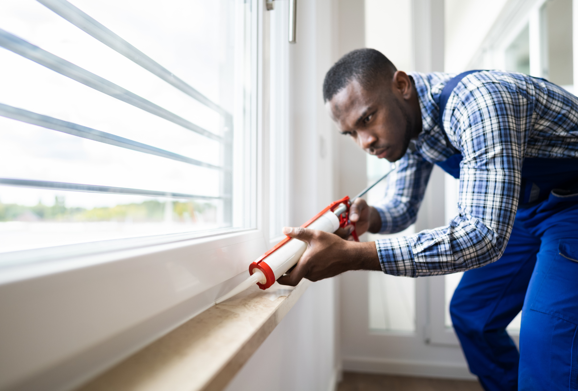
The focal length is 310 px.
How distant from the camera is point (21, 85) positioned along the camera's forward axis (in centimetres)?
29

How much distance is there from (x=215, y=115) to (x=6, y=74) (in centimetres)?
45

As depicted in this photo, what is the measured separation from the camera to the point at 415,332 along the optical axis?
1567 millimetres

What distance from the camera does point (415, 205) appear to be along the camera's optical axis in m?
1.23

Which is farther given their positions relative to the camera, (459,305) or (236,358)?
(459,305)

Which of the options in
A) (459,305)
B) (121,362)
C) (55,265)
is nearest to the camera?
(55,265)

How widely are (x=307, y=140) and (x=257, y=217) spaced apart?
1.46ft

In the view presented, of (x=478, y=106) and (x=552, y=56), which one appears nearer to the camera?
(x=478, y=106)

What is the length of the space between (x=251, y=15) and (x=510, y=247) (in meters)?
1.07

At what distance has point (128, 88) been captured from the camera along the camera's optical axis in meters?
0.42

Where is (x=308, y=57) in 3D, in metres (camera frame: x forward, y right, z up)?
(1.08, 0.07, 0.48)

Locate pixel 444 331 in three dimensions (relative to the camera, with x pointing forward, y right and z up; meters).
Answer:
(1.53, 0.77, -0.67)

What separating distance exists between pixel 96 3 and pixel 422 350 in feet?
5.89

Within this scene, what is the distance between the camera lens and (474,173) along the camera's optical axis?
0.64m

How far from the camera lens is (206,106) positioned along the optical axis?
2.19ft

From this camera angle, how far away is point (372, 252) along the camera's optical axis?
614mm

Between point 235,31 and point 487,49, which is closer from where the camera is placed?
point 235,31

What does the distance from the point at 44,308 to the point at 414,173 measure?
47.2 inches

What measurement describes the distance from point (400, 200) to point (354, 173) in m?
0.42

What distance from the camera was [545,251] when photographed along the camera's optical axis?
79 centimetres

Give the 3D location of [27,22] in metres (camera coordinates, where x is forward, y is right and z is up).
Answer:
(0.29, -0.24, 0.16)

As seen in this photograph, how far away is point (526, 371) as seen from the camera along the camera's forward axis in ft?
2.23

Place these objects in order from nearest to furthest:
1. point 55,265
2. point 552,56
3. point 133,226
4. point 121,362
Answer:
point 55,265
point 121,362
point 133,226
point 552,56
